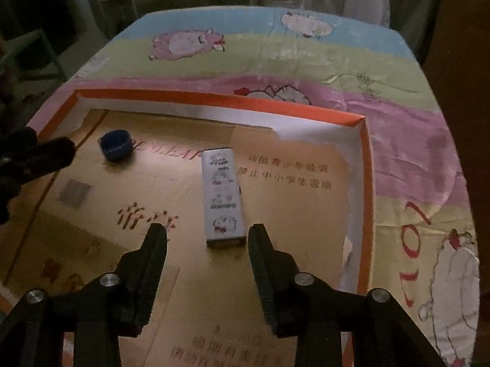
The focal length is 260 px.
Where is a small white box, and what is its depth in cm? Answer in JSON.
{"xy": [224, 221], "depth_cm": 15.8}
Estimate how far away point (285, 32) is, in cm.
34.4
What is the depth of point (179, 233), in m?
0.173
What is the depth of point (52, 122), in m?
0.239
